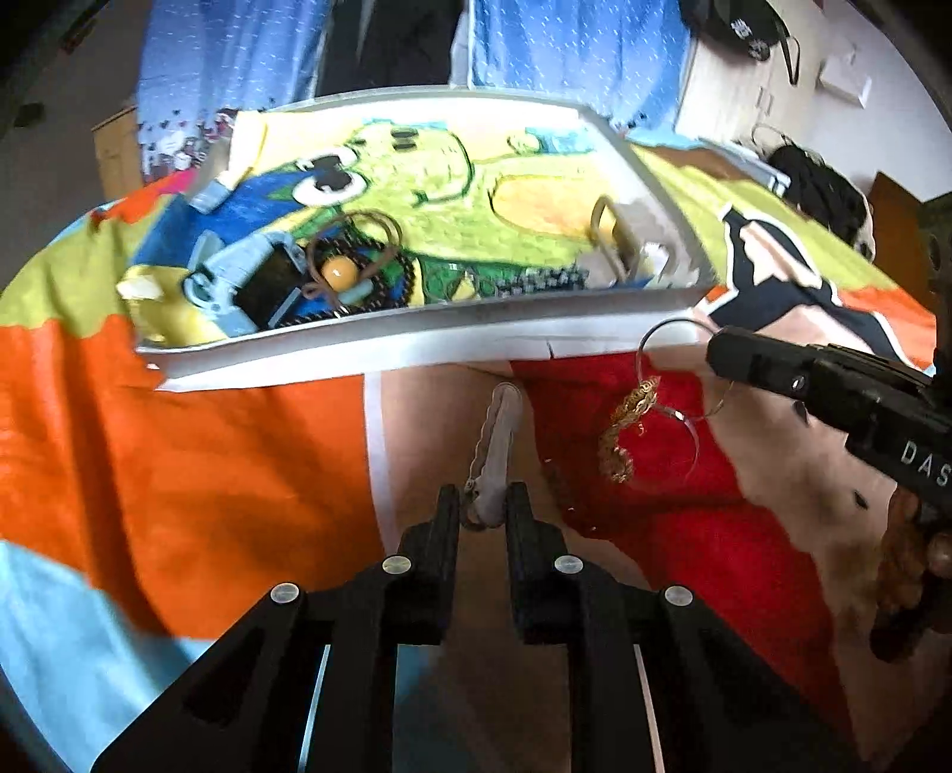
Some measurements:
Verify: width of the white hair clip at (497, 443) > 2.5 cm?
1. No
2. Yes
1
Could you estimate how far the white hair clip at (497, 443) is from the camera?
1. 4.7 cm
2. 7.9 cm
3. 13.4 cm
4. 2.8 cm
3
